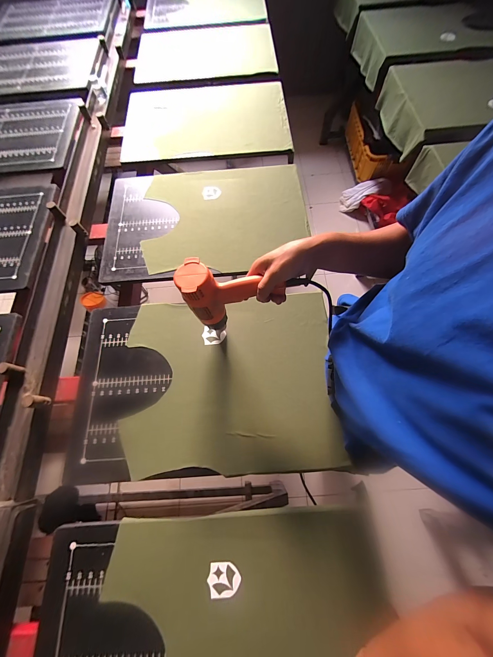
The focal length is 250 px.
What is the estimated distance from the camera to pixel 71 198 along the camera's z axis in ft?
2.47

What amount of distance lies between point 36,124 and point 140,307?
0.87 metres

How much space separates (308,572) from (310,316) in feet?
1.73

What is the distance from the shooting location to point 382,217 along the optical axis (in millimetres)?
1552

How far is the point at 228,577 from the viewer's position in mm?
442

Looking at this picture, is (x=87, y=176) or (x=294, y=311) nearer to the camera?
(x=294, y=311)

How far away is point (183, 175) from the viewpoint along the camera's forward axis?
812 millimetres

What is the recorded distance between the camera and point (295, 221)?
2.423ft

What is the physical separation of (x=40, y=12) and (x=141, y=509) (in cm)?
233.3

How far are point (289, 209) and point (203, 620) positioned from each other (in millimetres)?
928

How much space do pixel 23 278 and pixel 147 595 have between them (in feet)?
2.57

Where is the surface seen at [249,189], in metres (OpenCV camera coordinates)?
(0.008, -0.426, 0.776)

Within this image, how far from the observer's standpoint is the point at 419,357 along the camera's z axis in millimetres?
253

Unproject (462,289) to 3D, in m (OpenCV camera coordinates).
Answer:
(0.192, -0.035, 0.226)

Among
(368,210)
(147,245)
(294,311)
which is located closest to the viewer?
(294,311)

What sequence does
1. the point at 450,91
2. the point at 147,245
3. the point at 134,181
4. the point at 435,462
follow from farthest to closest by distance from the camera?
the point at 450,91 > the point at 134,181 > the point at 147,245 > the point at 435,462

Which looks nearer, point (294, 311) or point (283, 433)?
point (283, 433)

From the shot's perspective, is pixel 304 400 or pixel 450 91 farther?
pixel 450 91

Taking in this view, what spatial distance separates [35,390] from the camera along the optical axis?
0.58 metres

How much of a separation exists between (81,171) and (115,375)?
68.0 centimetres

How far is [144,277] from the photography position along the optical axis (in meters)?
0.69

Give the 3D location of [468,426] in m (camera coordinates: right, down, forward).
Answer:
(0.186, 0.081, 0.211)

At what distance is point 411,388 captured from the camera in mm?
271
